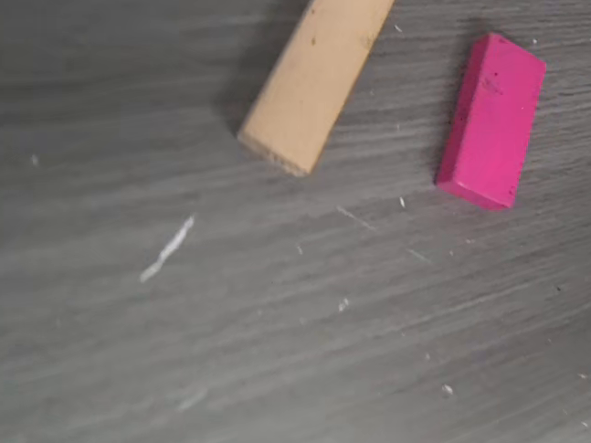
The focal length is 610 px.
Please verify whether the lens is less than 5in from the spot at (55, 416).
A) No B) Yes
A

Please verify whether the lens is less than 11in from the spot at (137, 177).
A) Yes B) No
A

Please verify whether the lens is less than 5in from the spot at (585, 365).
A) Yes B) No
B

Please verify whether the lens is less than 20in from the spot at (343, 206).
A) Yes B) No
A

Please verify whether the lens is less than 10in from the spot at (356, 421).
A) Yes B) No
A

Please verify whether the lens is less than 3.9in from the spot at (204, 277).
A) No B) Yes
A

